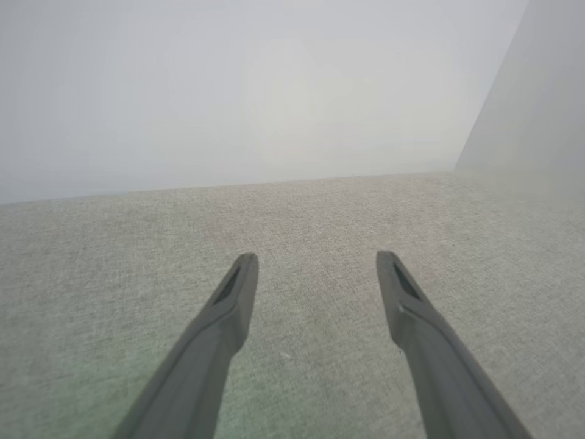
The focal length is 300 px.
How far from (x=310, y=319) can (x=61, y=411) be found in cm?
10.0

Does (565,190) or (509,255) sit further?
(565,190)

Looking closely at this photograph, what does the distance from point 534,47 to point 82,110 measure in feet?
2.459

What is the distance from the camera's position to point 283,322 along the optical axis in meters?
0.146

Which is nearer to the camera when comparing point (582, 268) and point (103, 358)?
point (103, 358)

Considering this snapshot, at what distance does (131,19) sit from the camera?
31.0 cm

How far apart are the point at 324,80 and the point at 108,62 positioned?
26.1 centimetres

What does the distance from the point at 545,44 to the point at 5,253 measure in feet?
2.708

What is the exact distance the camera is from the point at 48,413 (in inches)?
4.32

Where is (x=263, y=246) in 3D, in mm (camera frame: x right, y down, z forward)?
(-19, 17, 194)

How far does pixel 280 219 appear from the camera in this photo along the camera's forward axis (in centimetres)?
22.2

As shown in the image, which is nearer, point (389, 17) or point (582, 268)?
point (582, 268)

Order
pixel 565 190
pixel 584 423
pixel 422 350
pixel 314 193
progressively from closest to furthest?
pixel 422 350 < pixel 584 423 < pixel 314 193 < pixel 565 190

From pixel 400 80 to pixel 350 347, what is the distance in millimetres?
458

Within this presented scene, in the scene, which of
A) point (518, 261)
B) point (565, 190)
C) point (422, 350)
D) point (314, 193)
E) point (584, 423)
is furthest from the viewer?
point (565, 190)

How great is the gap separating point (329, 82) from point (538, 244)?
1.090 ft

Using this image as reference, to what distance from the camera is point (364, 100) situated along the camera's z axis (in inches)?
18.30

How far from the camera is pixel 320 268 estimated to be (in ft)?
0.587

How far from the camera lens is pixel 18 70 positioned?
0.303 m

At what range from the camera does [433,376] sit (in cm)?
6.1

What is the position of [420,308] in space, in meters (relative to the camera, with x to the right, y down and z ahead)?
(0.033, 0.023, 0.075)

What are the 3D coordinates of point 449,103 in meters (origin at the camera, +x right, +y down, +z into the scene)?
(0.293, -0.218, 0.531)

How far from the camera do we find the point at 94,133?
36.3 cm
